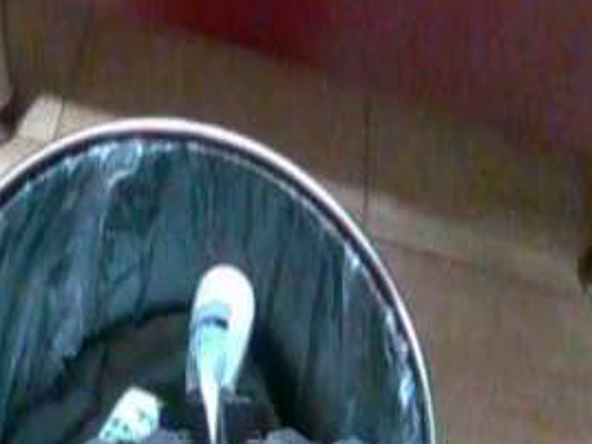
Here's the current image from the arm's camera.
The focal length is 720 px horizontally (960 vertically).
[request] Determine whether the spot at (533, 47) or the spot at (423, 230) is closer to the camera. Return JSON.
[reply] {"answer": "spot at (533, 47)"}
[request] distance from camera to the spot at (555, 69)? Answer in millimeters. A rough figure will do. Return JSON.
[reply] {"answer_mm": 509}
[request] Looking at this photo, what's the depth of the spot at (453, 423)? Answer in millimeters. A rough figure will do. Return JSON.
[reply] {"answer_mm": 695}
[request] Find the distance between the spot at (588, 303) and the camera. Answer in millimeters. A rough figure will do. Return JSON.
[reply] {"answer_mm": 763}
